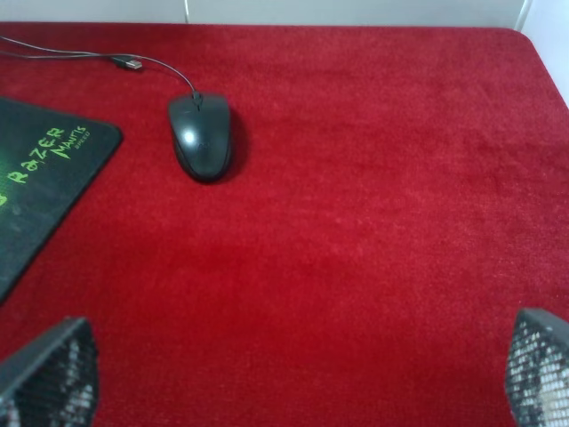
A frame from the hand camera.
Q1. Can you estimate how wide the mouse near [202, 135] actually is in cm? Roughly is fine. Write numbers in words.
A1. Five centimetres.

